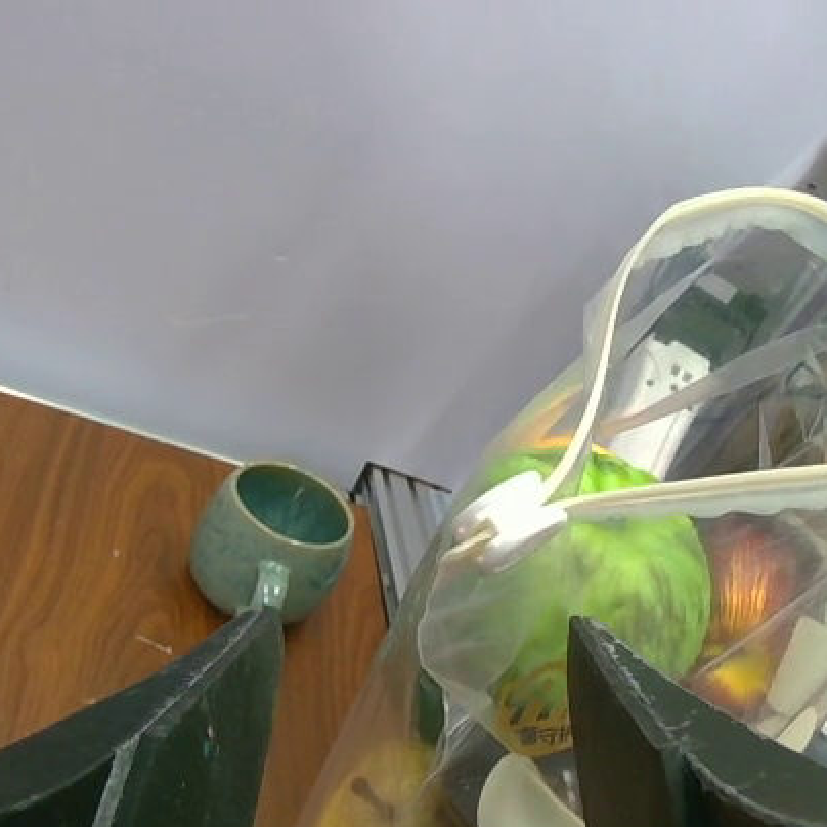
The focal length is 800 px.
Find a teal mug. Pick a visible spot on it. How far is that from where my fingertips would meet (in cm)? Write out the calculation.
Where the fingertips would meet: pixel (421, 629), depth ≈ 14.8 cm
Teal mug: pixel (275, 537), depth ≈ 51.1 cm
Forward = object depth - fingertip depth = 51.1 - 14.8 = 36.3 cm
Right of the fingertips ≈ -11.4 cm
Down from the fingertips ≈ 0.1 cm
Straight-line distance = √(forward² + right² + down²) = √(36.3² + (-11.4)² + 0.1²) = 38.0 cm
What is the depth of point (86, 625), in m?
0.488
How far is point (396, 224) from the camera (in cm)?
66.7
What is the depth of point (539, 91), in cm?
62.3
